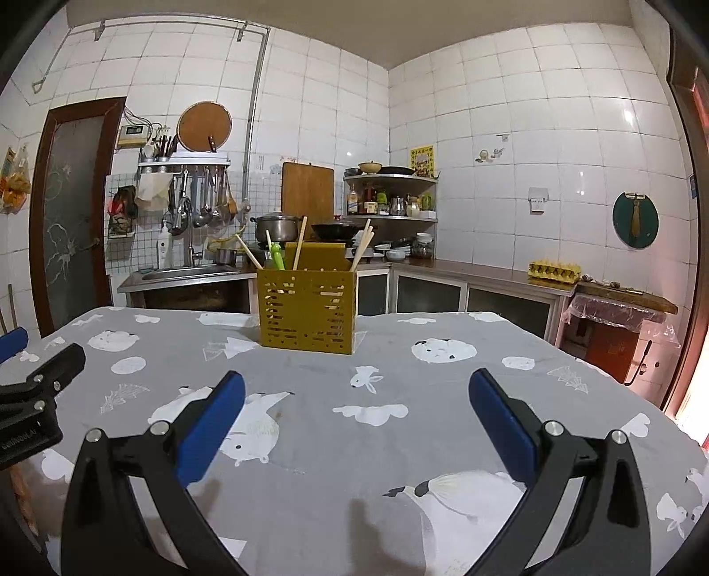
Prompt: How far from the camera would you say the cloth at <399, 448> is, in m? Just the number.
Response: 0.216

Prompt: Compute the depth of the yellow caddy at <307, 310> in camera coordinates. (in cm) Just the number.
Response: 41.1

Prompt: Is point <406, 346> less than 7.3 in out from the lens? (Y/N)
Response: N

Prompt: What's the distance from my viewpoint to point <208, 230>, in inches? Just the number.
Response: 57.5

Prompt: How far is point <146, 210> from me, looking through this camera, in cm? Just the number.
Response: 112.9

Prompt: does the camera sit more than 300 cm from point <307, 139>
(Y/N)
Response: N

